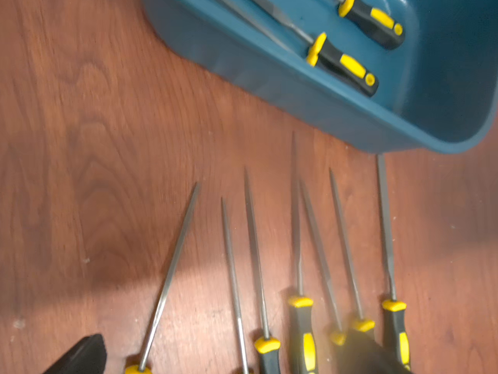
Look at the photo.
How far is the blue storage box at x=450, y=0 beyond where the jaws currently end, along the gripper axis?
Approximately 18.8 centimeters.
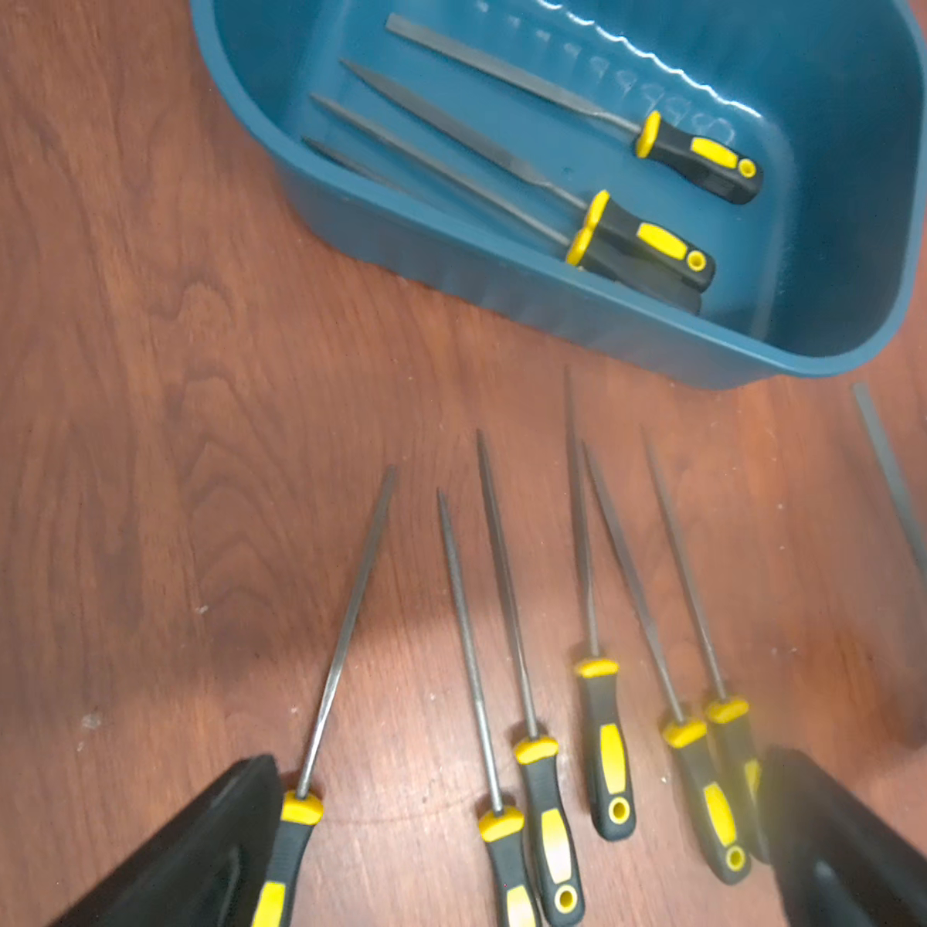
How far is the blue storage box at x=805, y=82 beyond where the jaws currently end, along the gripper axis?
Approximately 22.3 centimeters.
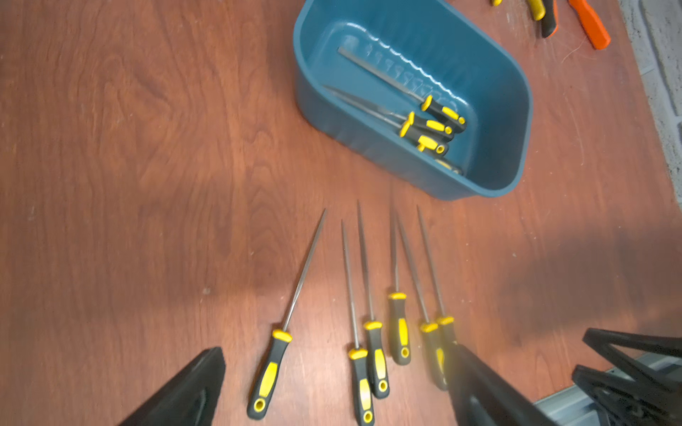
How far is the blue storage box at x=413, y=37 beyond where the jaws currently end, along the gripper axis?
Approximately 27.2 centimeters.
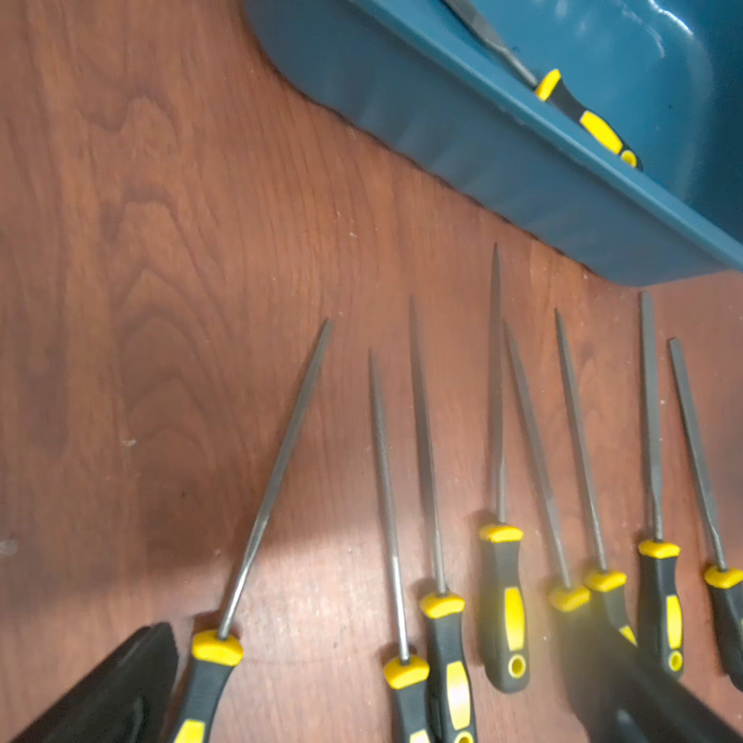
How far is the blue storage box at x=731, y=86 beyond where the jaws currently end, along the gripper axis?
Approximately 19.6 centimeters.
